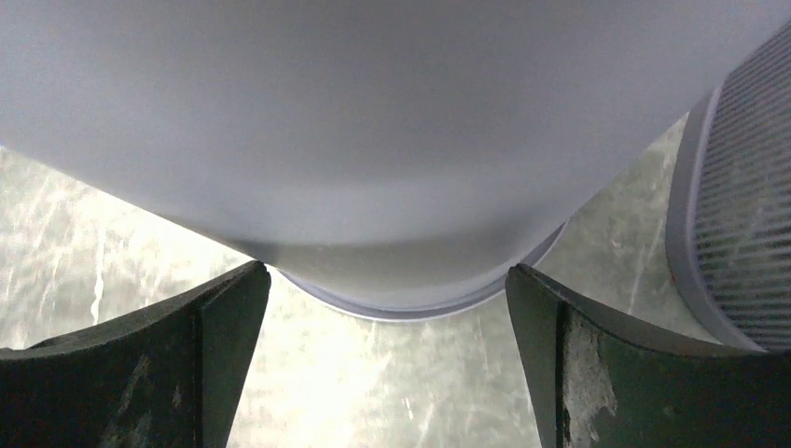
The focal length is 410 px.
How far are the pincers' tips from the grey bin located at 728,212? 20.2 centimeters
